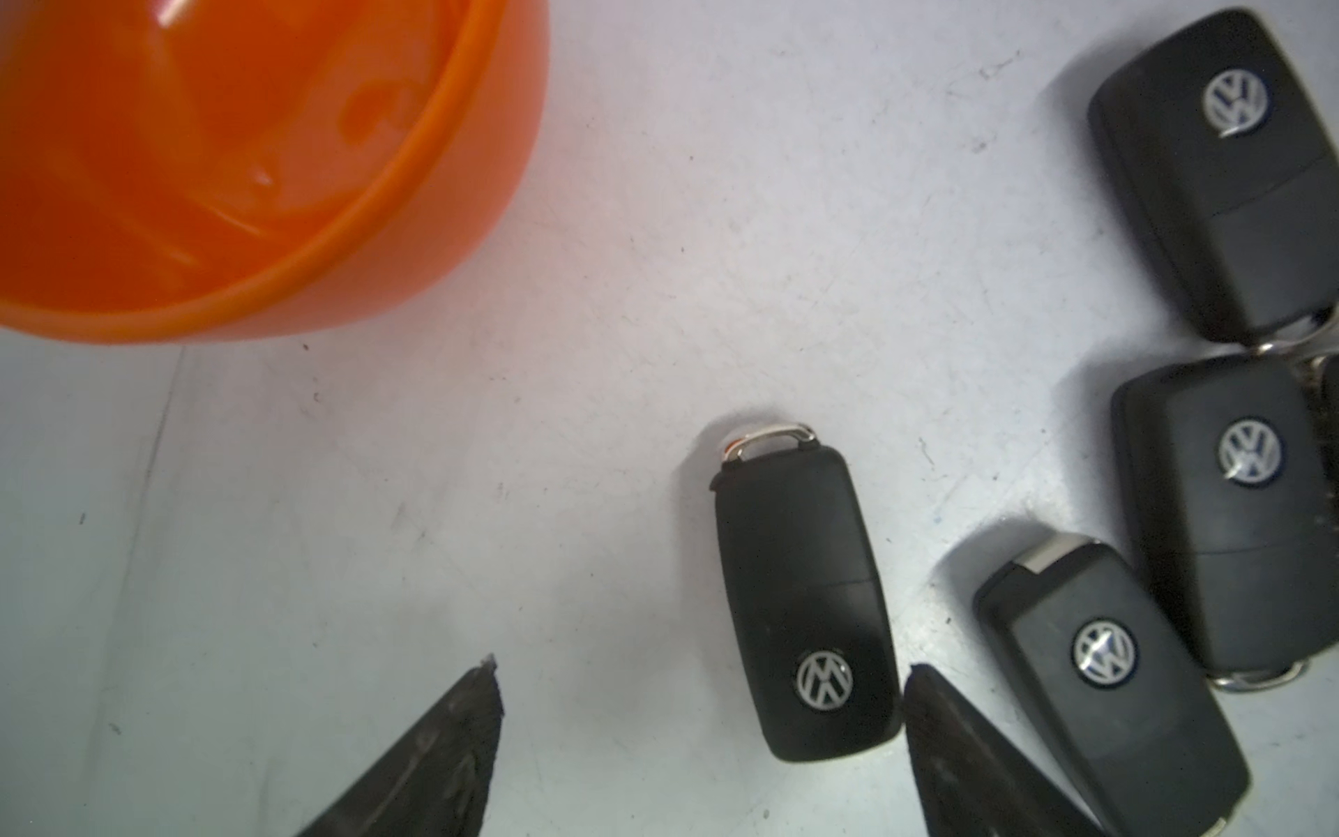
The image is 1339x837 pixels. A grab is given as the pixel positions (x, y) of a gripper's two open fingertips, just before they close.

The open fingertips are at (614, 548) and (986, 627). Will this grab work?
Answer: No

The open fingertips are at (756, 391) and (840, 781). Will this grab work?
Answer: Yes

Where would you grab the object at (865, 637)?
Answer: [[682, 610], [912, 554]]

